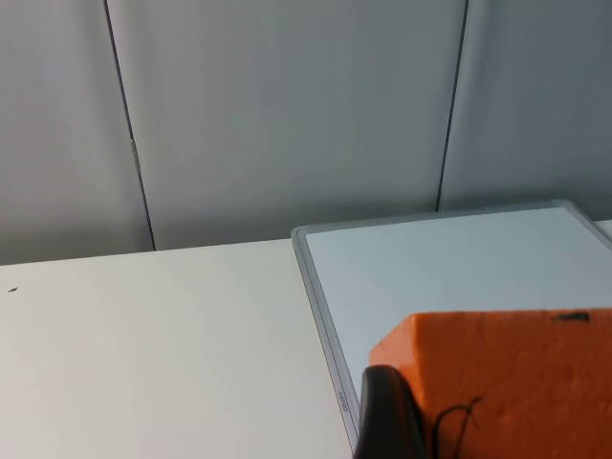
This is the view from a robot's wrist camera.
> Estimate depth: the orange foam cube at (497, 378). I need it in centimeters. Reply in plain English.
Looking through the camera, the orange foam cube at (497, 378) is about 10.3 centimeters away.
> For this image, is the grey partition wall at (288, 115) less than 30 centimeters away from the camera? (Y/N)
N
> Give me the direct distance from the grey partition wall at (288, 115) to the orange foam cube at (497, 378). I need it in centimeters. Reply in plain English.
A string stretched from the grey partition wall at (288, 115) to the orange foam cube at (497, 378) would measure 65.8 centimeters.
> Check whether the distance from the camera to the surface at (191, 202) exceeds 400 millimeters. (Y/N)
Y
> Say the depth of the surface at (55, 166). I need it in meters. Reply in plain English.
Along the camera's viewing axis, the surface at (55, 166) is 0.735 meters out.
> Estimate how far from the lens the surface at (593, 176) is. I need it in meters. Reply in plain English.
The estimated depth of the surface at (593, 176) from the camera is 0.839 meters.
